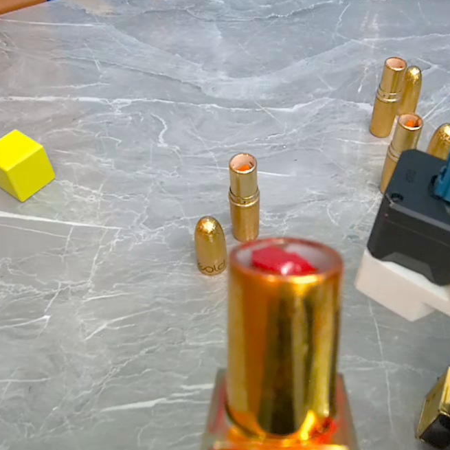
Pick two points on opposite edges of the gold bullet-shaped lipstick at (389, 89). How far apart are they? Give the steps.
Actual span ≈ 5.9 cm
Edge pixels: (380, 136), (397, 57)
Span in pixels = √((397 - 380)² + (136 - 57)²) = 81 px
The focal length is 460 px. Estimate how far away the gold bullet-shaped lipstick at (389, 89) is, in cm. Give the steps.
Depth = focal length · actual span / span in pixels = 460 · 5.9 / 81 = 33.5 cm
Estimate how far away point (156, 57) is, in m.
0.444
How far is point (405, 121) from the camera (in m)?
0.303
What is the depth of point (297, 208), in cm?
32.8
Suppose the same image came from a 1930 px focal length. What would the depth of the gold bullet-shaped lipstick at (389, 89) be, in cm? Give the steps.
Depth = focal length · actual span / span in pixels = 1930 · 5.9 / 81 = 140.6 cm
